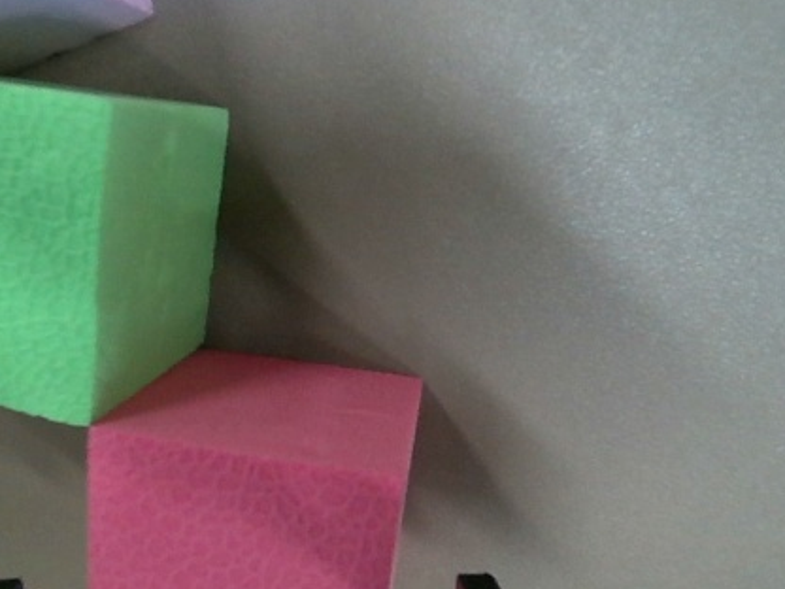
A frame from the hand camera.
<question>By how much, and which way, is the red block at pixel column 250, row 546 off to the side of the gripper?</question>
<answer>0.3 cm to the right</answer>
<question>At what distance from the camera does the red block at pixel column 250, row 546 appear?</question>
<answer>About 13.2 cm</answer>
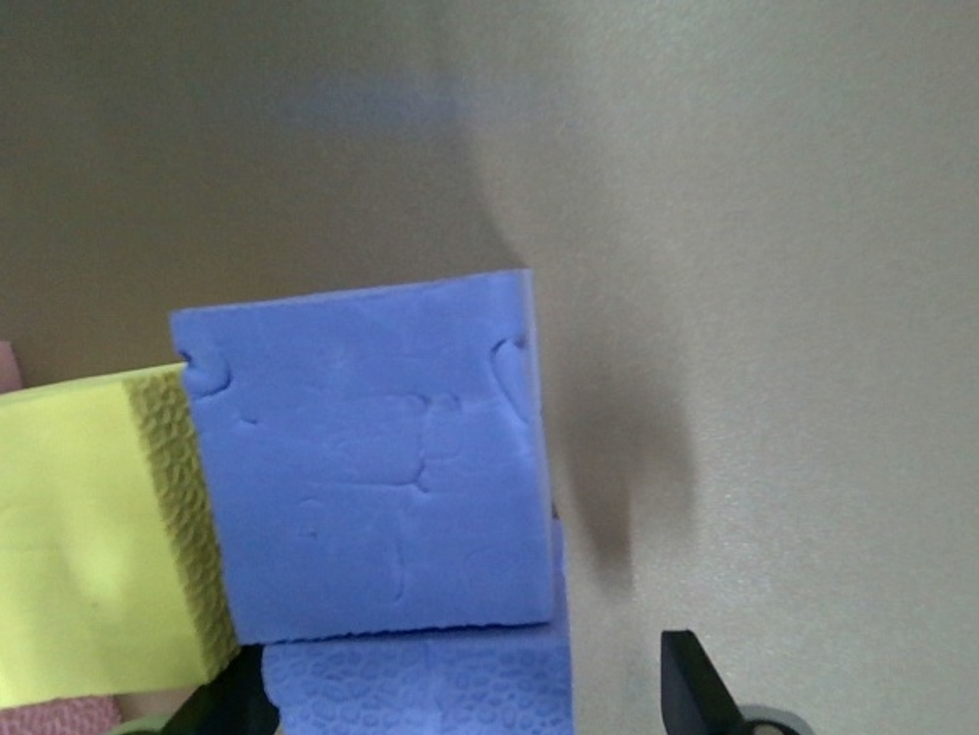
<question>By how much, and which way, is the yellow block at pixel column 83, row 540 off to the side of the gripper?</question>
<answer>6.6 cm to the left</answer>
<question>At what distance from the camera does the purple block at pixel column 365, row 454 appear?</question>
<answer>About 10.9 cm</answer>
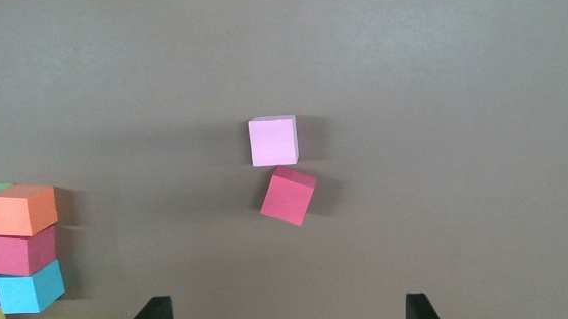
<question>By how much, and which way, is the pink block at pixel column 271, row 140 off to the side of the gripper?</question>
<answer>4.5 cm to the left</answer>
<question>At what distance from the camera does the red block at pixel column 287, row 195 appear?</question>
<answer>About 54.7 cm</answer>
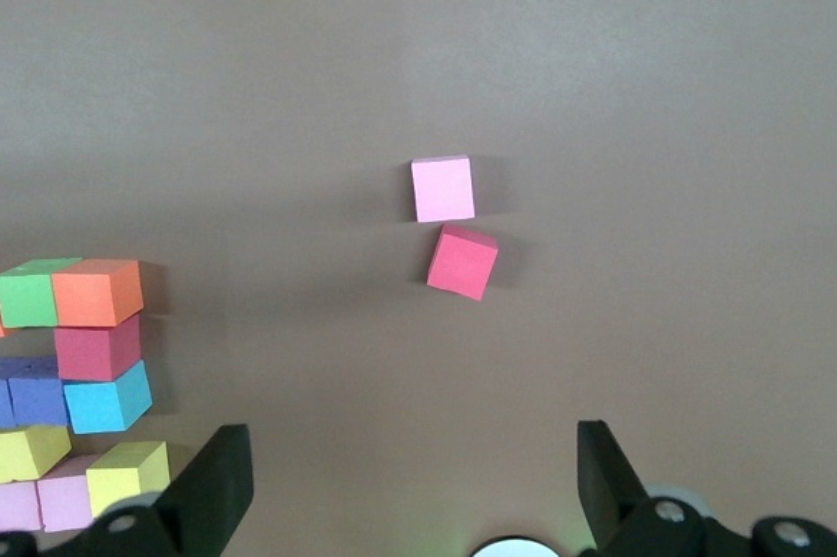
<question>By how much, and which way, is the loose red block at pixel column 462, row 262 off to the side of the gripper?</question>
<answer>2.6 cm to the right</answer>
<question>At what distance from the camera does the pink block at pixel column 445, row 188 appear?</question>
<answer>About 56.1 cm</answer>
